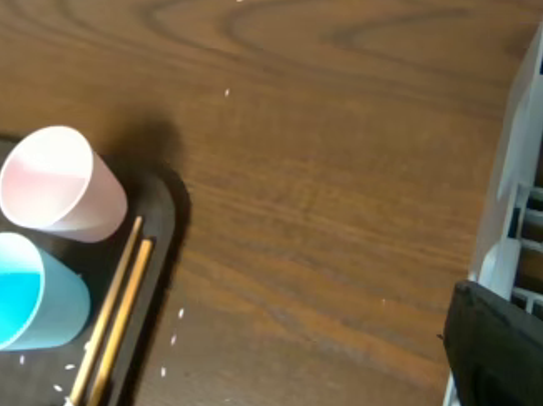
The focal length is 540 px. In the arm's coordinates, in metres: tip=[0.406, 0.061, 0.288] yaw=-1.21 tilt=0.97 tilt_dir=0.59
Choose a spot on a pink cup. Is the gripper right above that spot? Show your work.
Pink cup: pixel (60, 183)
Spot straight below the gripper: (355, 401)
Gap right in the image ≈ -0.197 m
Gap up in the image ≈ 0.150 m
Image right, in the arm's axes = (cos(yaw), sin(yaw)) = (cos(-1.21), sin(-1.21)) = (0.353, -0.936)
Image up, in the arm's axes = (-sin(yaw), cos(yaw)) = (0.936, 0.353)
Move = gap right * image right + gap up * image up = -0.197 * (0.353, -0.936) + 0.150 * (0.936, 0.353) = (0.071, 0.237) m
Target = tip + move = (0.406, 0.061) + (0.071, 0.237) = (0.477, 0.298) m
Distance to move = sqrt(0.071^2 + 0.237^2) = 0.247 m
Lined up (within 0.02 m)? 0.247 >= 0.02, so no
